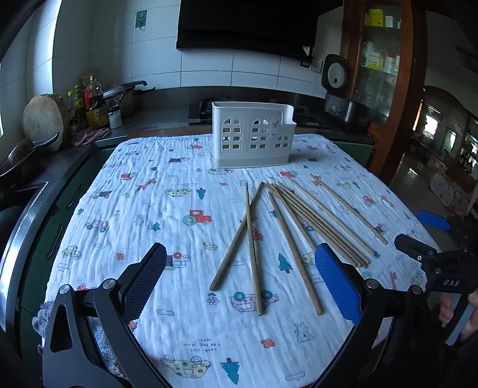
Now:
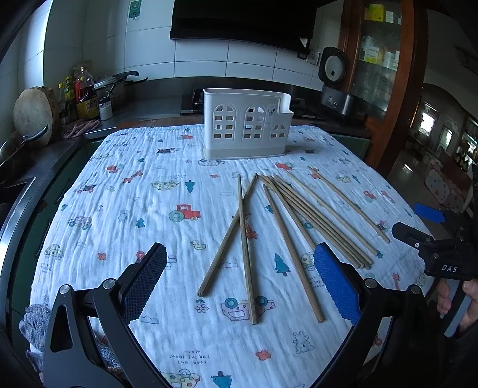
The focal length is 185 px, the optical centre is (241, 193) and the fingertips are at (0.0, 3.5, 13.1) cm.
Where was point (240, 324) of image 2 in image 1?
[247, 315]
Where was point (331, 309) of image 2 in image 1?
[330, 304]
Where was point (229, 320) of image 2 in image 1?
[238, 312]
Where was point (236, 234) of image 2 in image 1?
[244, 236]
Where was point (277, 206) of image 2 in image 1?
[281, 211]
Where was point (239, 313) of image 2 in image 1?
[246, 305]
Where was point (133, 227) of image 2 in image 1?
[150, 230]
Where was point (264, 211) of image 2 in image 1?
[269, 216]
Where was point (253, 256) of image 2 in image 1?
[259, 255]
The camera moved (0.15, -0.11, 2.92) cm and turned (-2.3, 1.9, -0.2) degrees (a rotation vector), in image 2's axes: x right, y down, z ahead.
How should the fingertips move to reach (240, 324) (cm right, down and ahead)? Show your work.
Same point in image 1: (247, 315)
Lens distortion: too large to triangulate
Depth by eye ≈ 15.1 cm
Right of the camera ≈ -0.1 cm
Down from the camera ≈ 13.2 cm
Offset = (right, down, depth) - fingertips = (-0.1, 13.2, 15.1) - (0.0, 3.5, 13.1) = (-0.1, 9.7, 2.0) cm
Is that point where the fingertips would close? no
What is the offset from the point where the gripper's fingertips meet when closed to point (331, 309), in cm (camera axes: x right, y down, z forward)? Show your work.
Same point in image 1: (330, 304)
Lens distortion: too large to triangulate
Depth by eye ≈ 16.3 cm
Right of the camera ≈ 10.5 cm
Down from the camera ≈ 13.6 cm
Offset = (right, down, depth) - fingertips = (10.5, 13.6, 16.3) - (0.0, 3.5, 13.1) = (10.5, 10.1, 3.2) cm
Is that point where the fingertips would close? no
